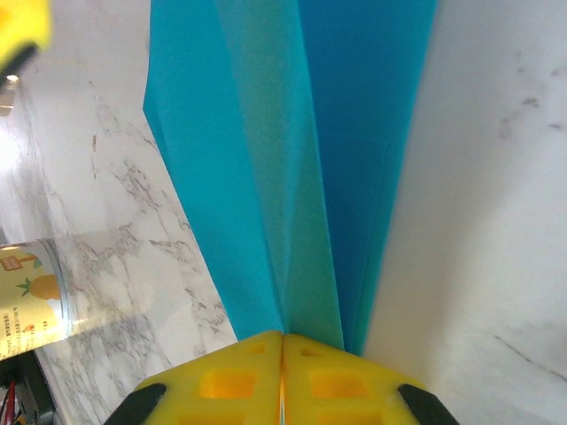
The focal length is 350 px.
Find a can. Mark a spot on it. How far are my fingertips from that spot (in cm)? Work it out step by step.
Where the fingertips would meet: pixel (285, 349), depth ≈ 9.3 cm
Can: pixel (34, 303), depth ≈ 21.2 cm
Forward = object depth - fingertip depth = 21.2 - 9.3 = 11.9 cm
Right of the fingertips ≈ -15.4 cm
Down from the fingertips ≈ 1.8 cm
Total distance = √(forward² + right² + down²) = √(11.9² + (-15.4)² + 1.8²) = 19.5 cm
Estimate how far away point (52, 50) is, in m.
0.189
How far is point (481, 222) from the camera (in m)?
0.060
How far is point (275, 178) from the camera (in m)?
0.091
